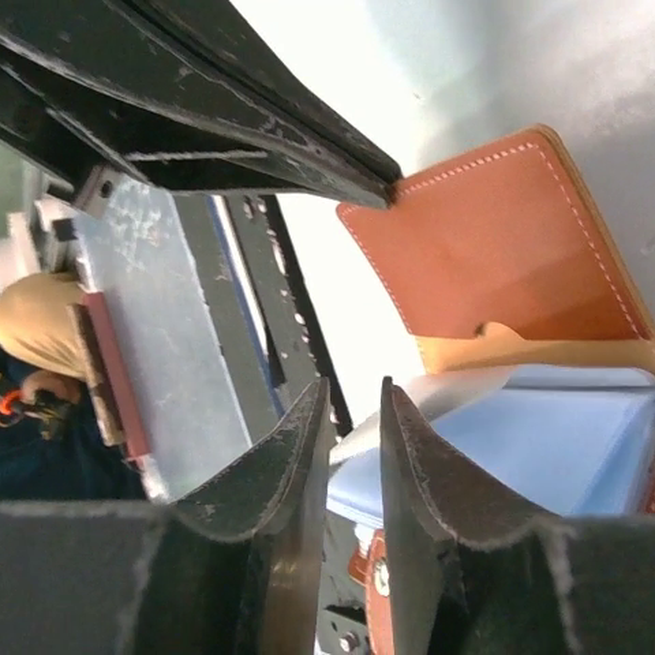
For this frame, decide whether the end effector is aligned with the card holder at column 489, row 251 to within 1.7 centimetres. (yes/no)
No.

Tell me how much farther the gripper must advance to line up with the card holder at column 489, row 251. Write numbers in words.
Four centimetres.

